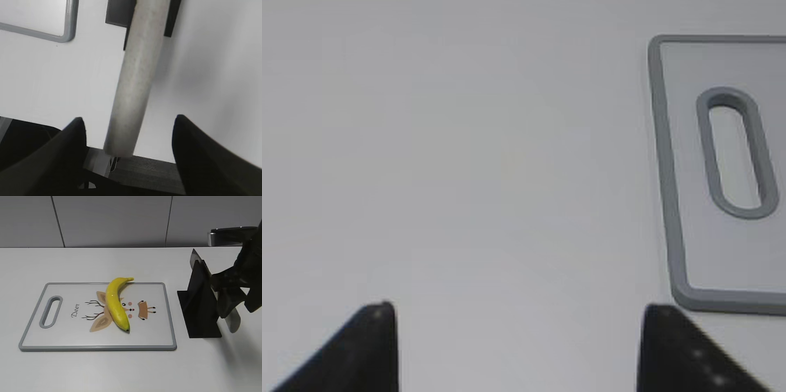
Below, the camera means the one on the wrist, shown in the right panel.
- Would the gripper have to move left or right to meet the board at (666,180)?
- I'd say right.
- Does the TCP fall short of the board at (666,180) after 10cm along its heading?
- Yes.
